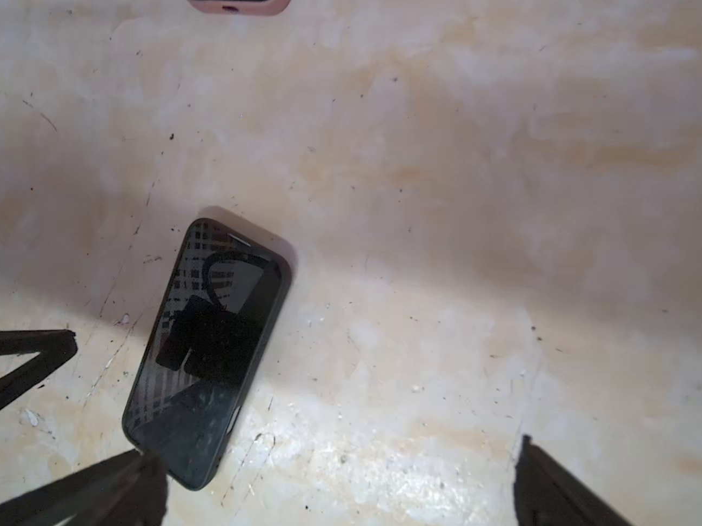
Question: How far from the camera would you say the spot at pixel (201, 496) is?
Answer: 22.7 centimeters

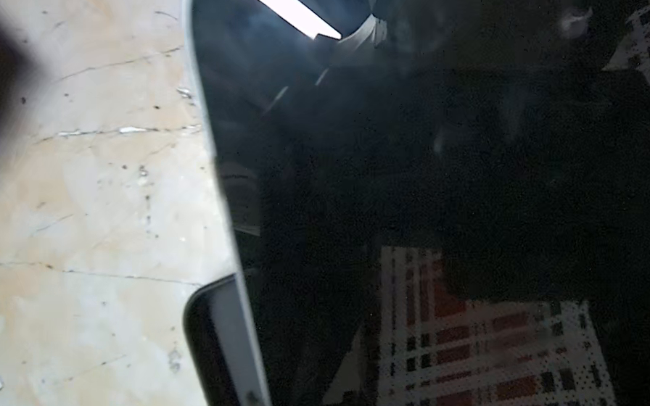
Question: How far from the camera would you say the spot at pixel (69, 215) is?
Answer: 23.5 centimeters

